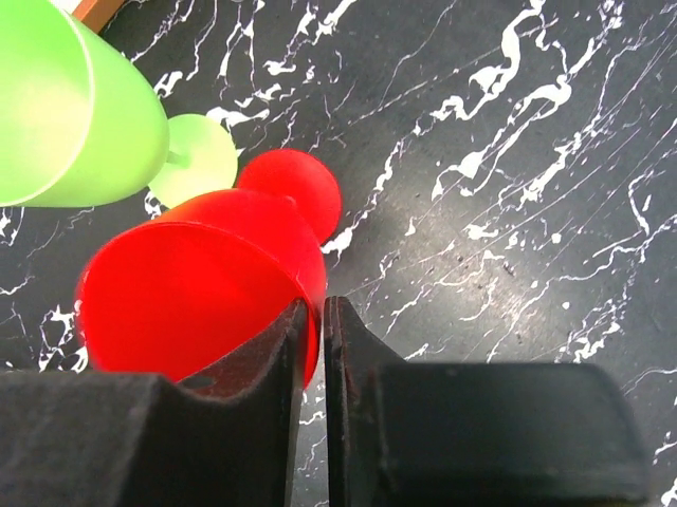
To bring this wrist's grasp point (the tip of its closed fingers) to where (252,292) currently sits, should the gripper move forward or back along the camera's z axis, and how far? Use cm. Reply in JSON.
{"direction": "forward", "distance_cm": 2.7}

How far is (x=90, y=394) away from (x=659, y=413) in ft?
1.23

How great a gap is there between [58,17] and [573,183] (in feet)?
1.00

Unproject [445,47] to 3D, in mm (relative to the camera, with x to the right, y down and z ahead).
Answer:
(75, -149, 292)

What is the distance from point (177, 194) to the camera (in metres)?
0.32

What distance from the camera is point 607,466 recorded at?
2.9 centimetres

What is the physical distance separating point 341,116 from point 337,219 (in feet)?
0.25

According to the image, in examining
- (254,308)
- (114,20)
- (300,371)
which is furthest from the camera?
(114,20)

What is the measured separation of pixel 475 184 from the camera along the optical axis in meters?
0.30

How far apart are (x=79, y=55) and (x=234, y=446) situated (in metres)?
0.20

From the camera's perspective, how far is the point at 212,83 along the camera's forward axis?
1.017 feet

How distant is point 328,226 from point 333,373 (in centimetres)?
20.4

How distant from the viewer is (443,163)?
0.976 feet

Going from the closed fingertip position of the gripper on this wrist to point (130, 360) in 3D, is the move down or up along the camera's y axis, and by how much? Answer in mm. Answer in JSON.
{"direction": "down", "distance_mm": 21}

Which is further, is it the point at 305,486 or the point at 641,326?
the point at 305,486

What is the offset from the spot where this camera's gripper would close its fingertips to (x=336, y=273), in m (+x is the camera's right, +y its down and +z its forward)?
(0.006, -0.005, 0.161)

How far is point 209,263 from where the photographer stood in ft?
0.56

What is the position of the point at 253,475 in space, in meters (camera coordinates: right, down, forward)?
(-0.013, 0.034, 0.064)

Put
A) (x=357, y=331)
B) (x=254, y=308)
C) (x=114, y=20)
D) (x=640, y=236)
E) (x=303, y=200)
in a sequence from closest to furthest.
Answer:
(x=357, y=331), (x=254, y=308), (x=303, y=200), (x=640, y=236), (x=114, y=20)

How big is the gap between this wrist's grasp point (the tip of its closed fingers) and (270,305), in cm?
3.4

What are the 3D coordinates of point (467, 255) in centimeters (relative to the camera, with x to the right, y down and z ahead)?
(9.2, -0.2, 30.0)

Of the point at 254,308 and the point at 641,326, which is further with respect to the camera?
the point at 641,326

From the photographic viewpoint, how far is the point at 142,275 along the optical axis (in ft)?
0.50

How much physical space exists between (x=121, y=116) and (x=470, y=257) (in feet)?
0.77

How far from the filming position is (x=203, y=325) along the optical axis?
16.9 centimetres

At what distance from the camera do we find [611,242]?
290mm

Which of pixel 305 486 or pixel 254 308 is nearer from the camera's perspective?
pixel 254 308
